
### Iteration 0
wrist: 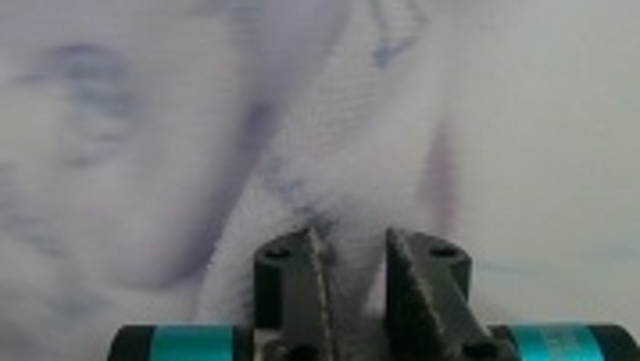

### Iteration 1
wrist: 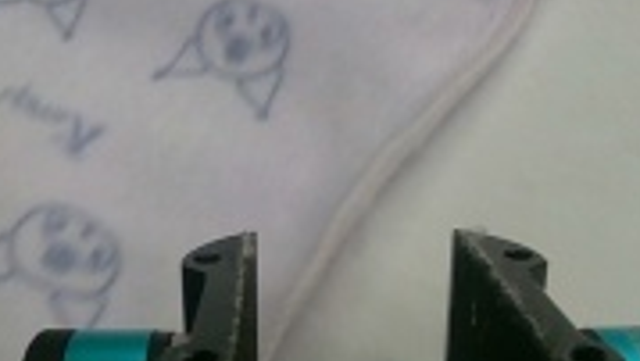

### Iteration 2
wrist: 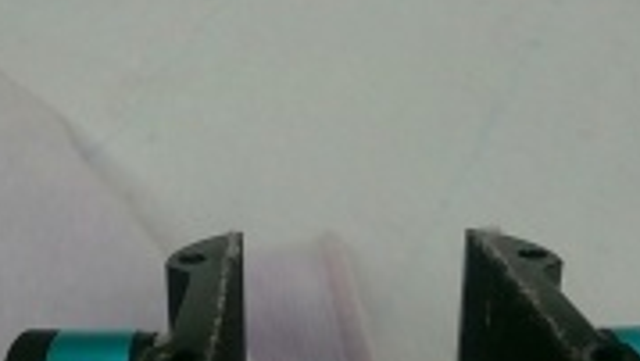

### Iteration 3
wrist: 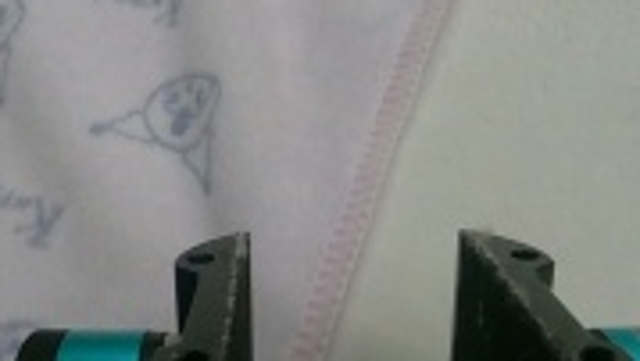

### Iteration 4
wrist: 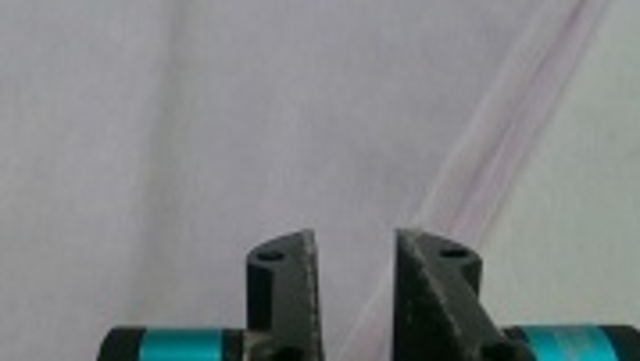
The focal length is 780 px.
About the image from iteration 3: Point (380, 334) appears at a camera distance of one hundred twenty-three millimetres.
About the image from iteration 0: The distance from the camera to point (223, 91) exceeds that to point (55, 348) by thirty-one millimetres.
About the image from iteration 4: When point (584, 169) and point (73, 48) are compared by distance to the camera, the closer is point (584, 169).
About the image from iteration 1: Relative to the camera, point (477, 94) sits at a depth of one hundred fifty-eight millimetres.
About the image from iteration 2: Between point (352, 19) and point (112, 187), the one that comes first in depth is point (112, 187).
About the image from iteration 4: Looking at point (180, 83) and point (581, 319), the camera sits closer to point (581, 319).
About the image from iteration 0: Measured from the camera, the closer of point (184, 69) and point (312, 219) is point (312, 219).
